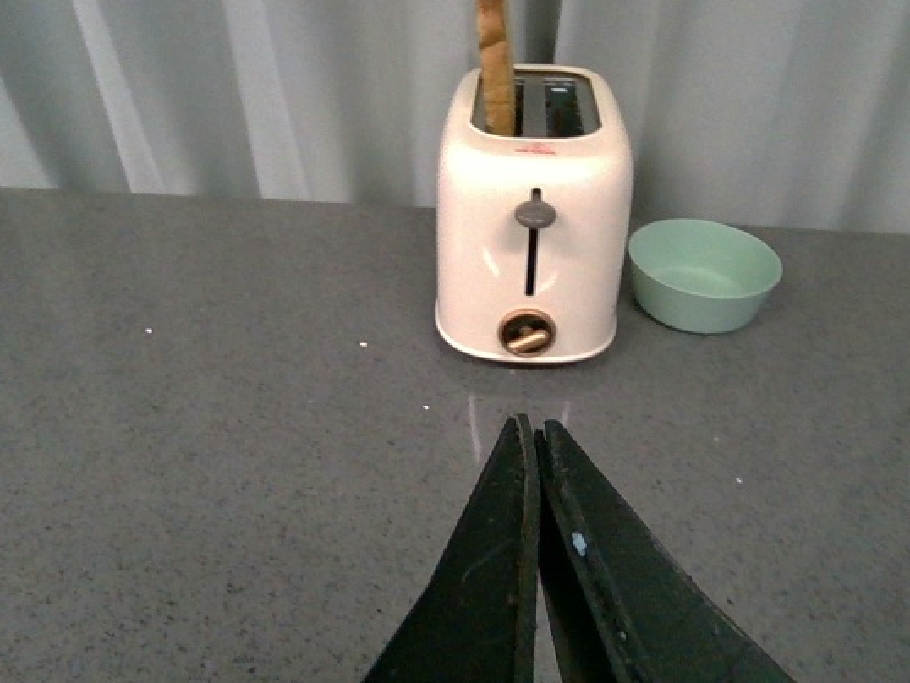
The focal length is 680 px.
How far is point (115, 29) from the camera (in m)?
0.62
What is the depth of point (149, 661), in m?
0.32
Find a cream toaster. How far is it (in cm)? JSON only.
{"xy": [533, 202], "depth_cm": 40.0}
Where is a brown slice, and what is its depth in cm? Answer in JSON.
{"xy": [493, 16], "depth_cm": 44.7}
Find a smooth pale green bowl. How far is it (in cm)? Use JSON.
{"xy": [702, 274], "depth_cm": 59.9}
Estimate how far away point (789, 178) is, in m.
0.67
